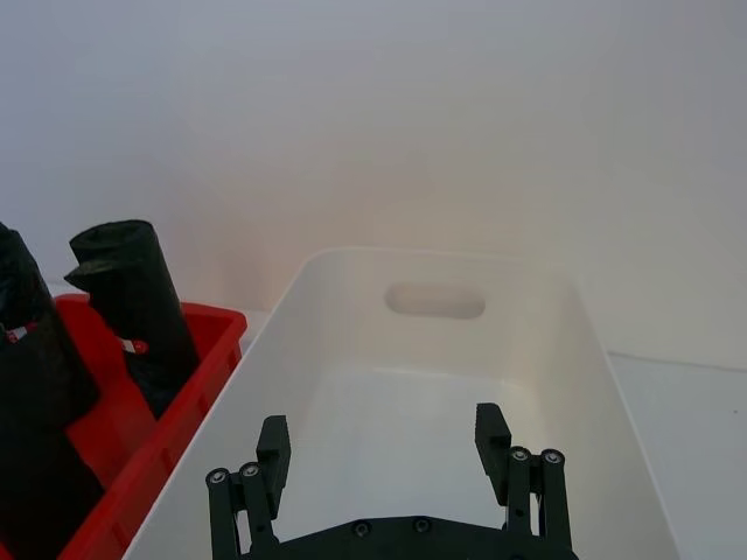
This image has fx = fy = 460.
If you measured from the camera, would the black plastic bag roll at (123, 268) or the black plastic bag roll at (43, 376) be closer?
black plastic bag roll at (43, 376)
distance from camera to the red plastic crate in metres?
0.334
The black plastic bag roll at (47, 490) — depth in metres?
0.224
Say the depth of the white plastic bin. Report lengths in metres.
0.397
